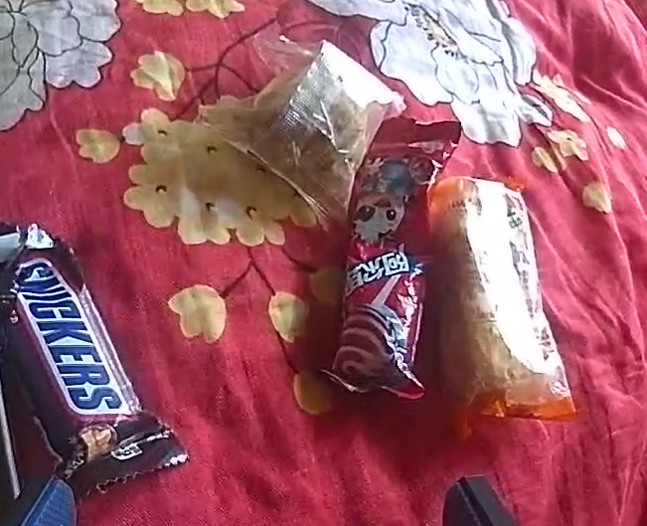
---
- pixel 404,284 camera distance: 20.5 cm.
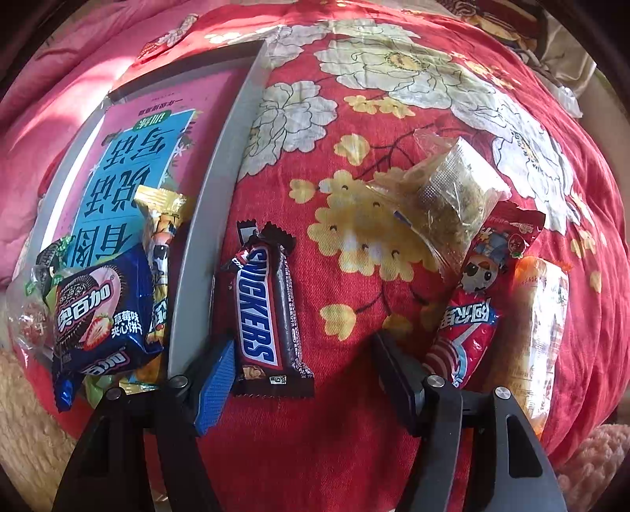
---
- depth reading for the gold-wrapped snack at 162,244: 9.5 cm.
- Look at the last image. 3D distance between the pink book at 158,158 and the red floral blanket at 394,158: 16.9 cm.
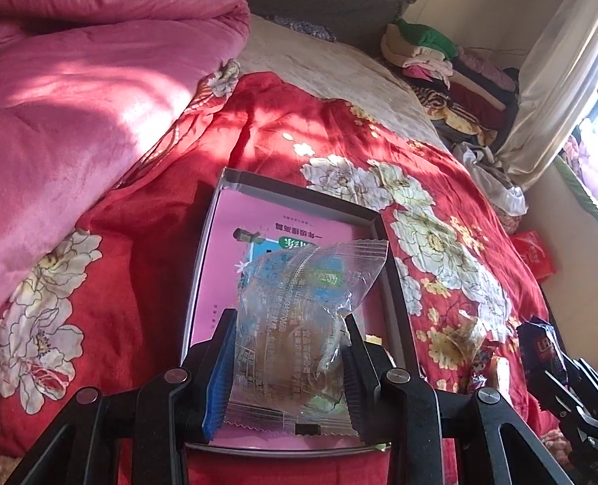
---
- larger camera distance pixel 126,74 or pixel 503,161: Pixel 503,161.
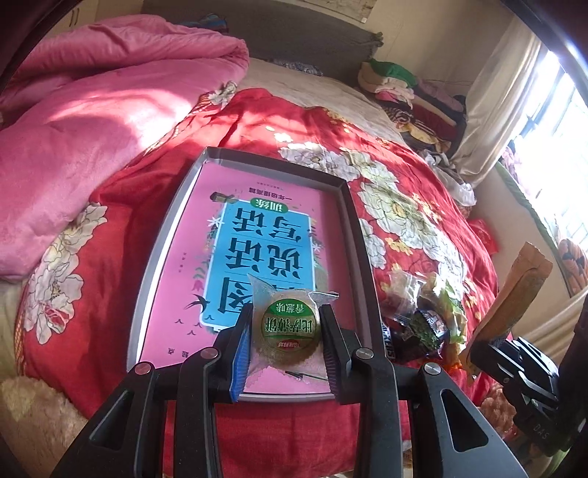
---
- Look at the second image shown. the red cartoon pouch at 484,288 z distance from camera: 9.0 cm.
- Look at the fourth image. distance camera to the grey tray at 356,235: 28.8 cm.
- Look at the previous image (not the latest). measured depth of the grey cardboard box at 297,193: 39.2 cm.
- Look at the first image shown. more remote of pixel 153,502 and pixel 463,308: Pixel 463,308.
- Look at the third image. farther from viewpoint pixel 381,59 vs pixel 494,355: Pixel 381,59.
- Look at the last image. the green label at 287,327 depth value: 9.9 cm.
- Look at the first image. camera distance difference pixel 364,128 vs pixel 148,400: 4.8 cm.
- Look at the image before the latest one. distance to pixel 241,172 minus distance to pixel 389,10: -117.4 cm.
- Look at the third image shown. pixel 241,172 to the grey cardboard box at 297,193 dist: 7.6 cm.
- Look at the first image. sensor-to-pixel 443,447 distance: 19.7 cm.
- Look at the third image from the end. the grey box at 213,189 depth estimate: 11.0 cm.
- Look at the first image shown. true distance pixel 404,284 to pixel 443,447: 5.6 cm.
